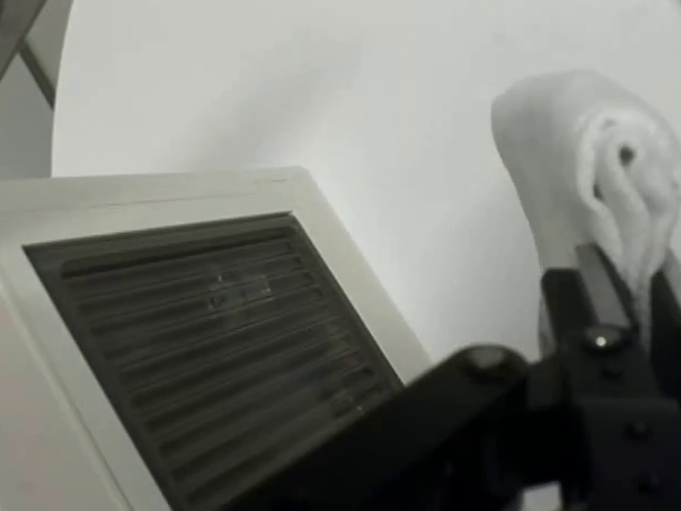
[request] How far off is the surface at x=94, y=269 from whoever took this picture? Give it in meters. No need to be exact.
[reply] I'd estimate 0.38 meters.
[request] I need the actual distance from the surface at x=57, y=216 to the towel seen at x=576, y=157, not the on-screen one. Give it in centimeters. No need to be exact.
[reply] 27 centimeters or so.
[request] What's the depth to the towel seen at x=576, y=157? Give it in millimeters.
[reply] Looks like 162 millimeters.
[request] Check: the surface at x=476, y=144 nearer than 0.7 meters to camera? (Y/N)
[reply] Y.
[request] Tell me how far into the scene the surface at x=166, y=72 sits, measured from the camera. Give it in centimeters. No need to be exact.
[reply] Approximately 65 centimeters.
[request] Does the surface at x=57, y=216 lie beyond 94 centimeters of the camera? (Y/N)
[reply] N.
